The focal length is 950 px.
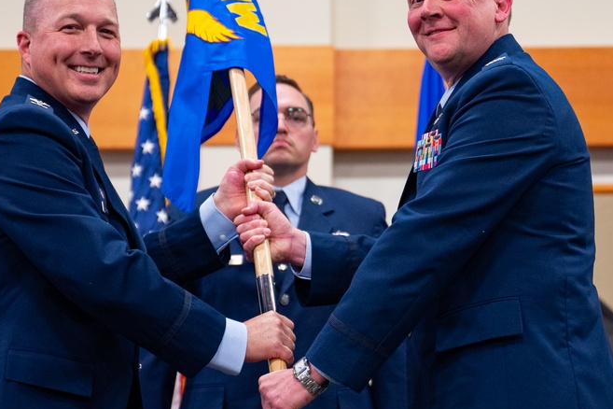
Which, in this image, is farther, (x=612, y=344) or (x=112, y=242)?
(x=612, y=344)

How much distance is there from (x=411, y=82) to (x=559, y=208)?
281 centimetres

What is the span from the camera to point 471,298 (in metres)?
1.97

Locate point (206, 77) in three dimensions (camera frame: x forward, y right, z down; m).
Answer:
(2.85, -0.30, -0.38)

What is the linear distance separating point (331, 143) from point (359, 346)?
2.62m

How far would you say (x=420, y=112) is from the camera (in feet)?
13.5

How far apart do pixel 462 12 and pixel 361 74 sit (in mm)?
2481

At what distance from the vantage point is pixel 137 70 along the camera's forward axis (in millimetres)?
4646

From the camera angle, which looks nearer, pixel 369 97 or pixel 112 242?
pixel 112 242

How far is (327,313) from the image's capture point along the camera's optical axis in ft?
9.23

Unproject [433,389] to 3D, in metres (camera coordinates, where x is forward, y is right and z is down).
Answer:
(2.00, 0.27, 0.39)

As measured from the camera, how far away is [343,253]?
2.71m

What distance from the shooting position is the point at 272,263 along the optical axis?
2788mm

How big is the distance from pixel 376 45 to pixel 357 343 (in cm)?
305

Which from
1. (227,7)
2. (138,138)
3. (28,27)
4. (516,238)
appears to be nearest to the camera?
(516,238)

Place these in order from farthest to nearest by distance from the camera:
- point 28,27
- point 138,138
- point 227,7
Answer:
point 138,138 → point 227,7 → point 28,27

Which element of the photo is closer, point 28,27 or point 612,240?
point 28,27

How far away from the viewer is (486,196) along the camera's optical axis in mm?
1968

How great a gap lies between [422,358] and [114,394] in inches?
26.3

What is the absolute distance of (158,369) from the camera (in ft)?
9.04

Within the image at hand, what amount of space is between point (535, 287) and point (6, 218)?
1085 millimetres

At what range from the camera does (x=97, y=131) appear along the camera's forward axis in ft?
15.0

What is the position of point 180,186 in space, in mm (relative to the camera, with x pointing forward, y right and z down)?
(2844, -378, -55)
